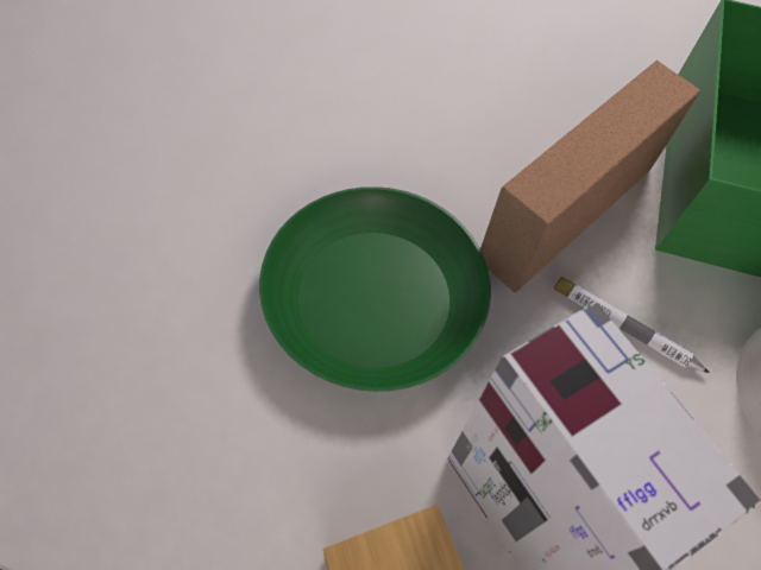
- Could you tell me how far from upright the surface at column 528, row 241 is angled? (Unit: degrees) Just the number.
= 0
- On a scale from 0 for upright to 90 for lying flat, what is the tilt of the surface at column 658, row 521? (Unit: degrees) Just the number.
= 90
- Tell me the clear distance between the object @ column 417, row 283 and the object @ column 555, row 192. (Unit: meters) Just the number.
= 0.004
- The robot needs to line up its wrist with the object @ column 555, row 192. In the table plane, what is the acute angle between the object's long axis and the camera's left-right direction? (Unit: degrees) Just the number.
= 44
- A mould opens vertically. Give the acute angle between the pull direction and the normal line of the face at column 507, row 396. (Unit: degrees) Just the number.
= 90
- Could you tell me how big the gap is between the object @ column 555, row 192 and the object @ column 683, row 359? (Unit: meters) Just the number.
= 0.014
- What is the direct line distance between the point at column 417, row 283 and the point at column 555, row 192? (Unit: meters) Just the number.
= 0.111
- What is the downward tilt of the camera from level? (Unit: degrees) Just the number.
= 62
